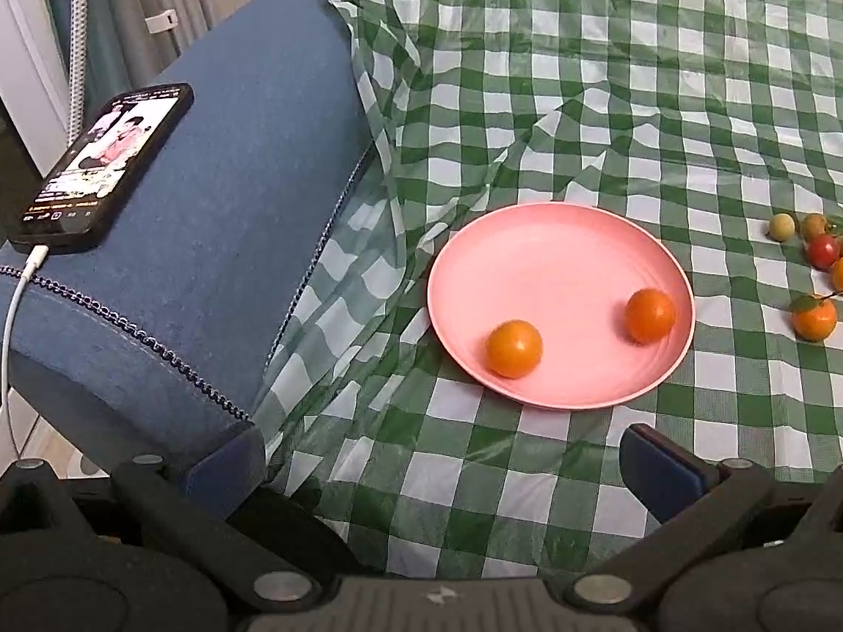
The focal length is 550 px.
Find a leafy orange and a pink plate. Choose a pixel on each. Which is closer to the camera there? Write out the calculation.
Leafy orange: pixel (814, 318), depth ≈ 35.6 cm
Pink plate: pixel (556, 246), depth ≈ 44.4 cm
Compare the depths: 35.6 < 44.4
Closer: leafy orange
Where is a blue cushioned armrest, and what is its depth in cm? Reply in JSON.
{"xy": [226, 217], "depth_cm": 31.0}
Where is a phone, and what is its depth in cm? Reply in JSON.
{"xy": [108, 166], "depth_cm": 28.0}
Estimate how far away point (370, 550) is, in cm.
30.6
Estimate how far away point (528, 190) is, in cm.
50.2
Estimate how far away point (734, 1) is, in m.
0.542
